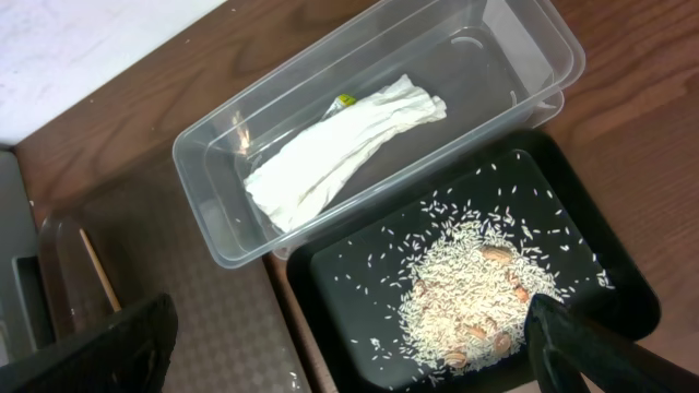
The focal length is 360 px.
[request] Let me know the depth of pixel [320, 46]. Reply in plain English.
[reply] From the viewpoint of this photo, pixel [320, 46] is 0.296 metres away.
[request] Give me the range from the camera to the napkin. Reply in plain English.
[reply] Seen from the camera, the napkin lies at a depth of 0.341 metres.
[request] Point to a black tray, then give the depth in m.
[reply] [360, 262], 0.365 metres
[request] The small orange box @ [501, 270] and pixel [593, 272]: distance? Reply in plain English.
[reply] This photo doesn't show any small orange box.
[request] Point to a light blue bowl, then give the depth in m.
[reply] I don't see the light blue bowl anywhere in the frame.
